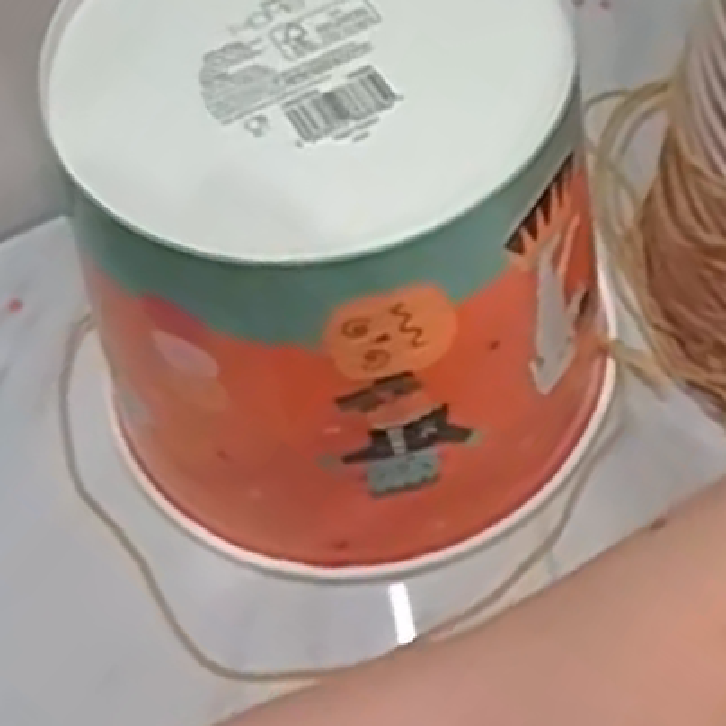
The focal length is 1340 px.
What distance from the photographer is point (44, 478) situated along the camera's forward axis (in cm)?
41.6

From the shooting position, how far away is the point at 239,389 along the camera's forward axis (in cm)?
33.1

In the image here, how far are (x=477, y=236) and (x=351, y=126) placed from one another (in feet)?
0.145

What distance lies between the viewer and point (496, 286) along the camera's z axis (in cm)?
32.0

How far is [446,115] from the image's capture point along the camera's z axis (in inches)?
12.57

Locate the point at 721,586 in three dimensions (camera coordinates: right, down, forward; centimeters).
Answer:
(5.6, 3.5, 21.0)

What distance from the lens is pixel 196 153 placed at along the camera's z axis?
1.048 feet

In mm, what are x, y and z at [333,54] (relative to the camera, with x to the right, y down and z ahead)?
(-7, -77, 334)

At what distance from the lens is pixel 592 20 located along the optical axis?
19.76 inches

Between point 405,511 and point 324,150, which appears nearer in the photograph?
point 324,150

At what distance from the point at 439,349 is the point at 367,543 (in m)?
0.086

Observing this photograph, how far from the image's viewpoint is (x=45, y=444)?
0.423m

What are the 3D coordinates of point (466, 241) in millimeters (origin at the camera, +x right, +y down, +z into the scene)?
(23, -27, 301)

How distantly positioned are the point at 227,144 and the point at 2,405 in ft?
0.520

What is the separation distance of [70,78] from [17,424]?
0.143 metres

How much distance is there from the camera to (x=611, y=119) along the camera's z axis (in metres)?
0.474

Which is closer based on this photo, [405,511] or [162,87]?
[162,87]

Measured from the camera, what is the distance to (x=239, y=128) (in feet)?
1.061

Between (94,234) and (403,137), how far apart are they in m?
0.077

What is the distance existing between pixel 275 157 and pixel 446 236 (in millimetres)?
49
